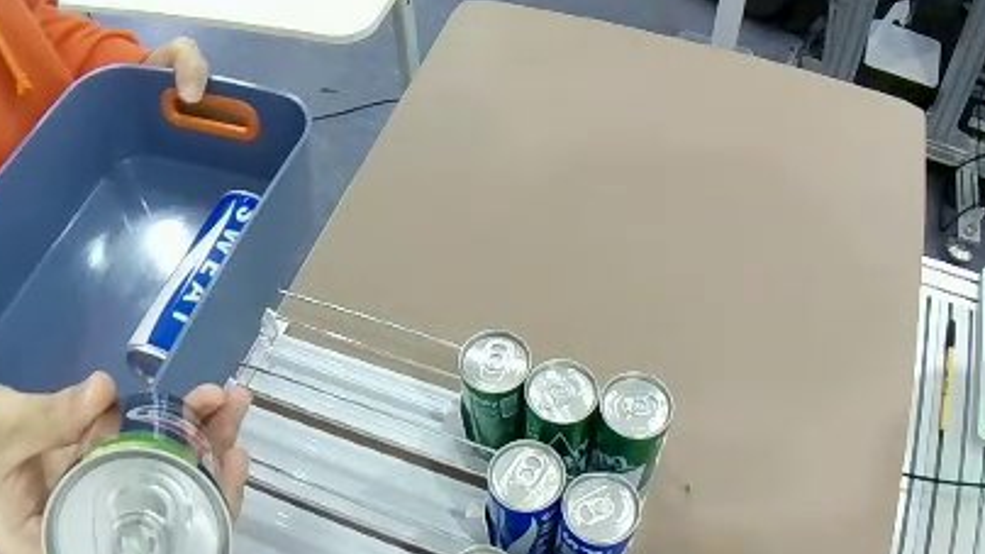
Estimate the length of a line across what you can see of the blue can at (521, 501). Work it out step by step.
Actual size ~ 4.8 cm
Edge pixels: (487, 497), (560, 506)
Size in the image = sqrt((560 - 487)**2 + (506 - 497)**2) = 74 px
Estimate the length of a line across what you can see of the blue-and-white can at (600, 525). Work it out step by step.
Actual size ~ 4.6 cm
Edge pixels: (563, 512), (629, 536)
Size in the image = sqrt((629 - 563)**2 + (536 - 512)**2) = 70 px
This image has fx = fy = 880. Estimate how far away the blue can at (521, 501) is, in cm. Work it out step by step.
Depth = focal length * actual size / size in the image = 880 * 4.8 / 74 = 57.1 cm
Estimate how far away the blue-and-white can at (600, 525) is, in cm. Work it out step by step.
Depth = focal length * actual size / size in the image = 880 * 4.6 / 70 = 57.8 cm
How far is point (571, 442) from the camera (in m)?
0.616
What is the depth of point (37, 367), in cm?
58.3
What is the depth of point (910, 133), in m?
0.908
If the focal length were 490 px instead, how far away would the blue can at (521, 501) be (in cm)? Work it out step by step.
Depth = focal length * actual size / size in the image = 490 * 4.8 / 74 = 31.8 cm
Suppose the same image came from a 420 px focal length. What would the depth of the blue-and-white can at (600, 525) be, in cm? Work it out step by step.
Depth = focal length * actual size / size in the image = 420 * 4.6 / 70 = 27.6 cm
